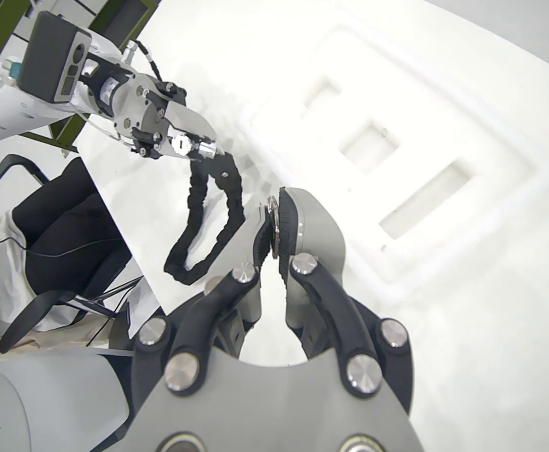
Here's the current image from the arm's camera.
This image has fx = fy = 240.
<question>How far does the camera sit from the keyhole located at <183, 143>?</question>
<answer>24.6 cm</answer>
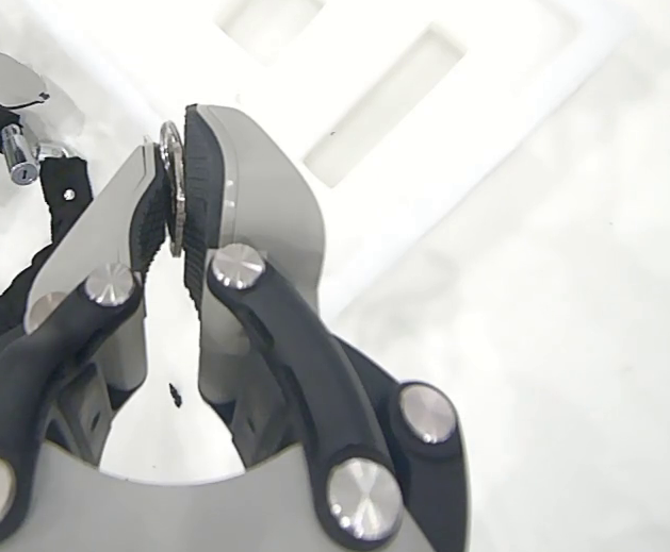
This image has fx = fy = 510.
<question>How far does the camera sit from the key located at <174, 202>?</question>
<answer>11.8 cm</answer>
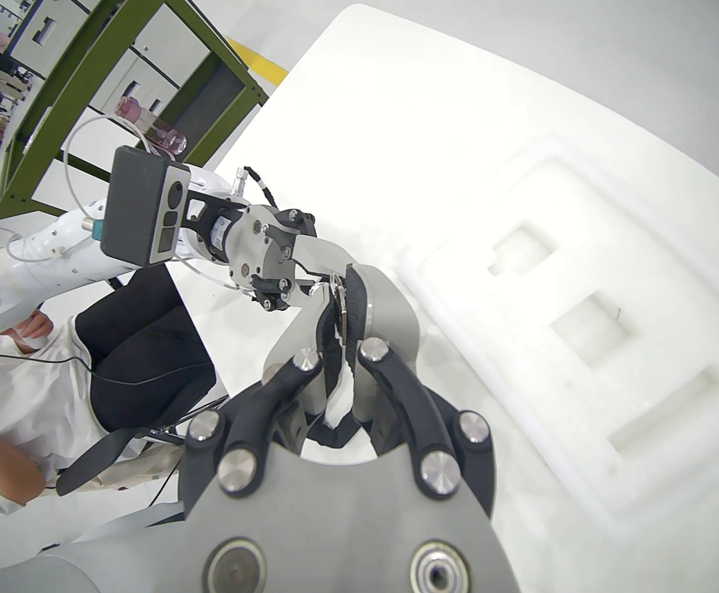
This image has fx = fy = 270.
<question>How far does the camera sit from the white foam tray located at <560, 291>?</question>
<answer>23.1 cm</answer>
